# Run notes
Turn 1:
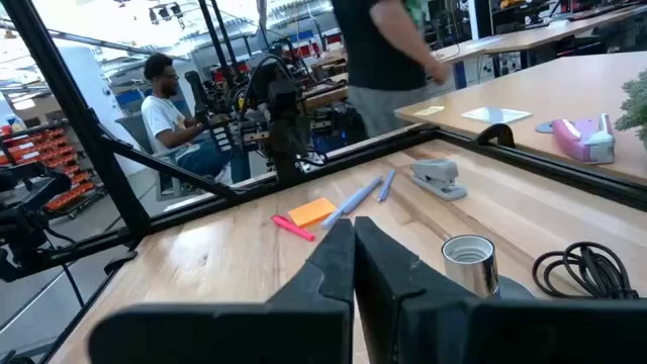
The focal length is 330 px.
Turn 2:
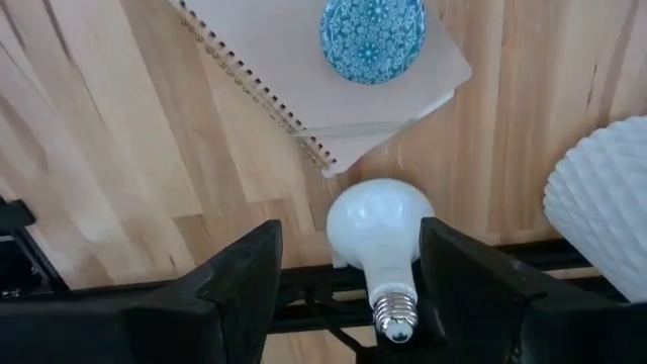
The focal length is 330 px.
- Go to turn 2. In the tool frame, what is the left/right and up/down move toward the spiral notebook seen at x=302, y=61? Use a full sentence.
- To point right at the spiral notebook seen at x=302, y=61, I need to shift 2.3 centimeters to the left and 5.3 centimeters up.
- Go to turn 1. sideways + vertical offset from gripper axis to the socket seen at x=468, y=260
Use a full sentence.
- The sideways and vertical offset from the gripper's axis to the socket seen at x=468, y=260 is 10.8 centimeters to the right and 9.6 centimeters down.
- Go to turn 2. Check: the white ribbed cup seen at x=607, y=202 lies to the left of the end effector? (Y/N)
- N.
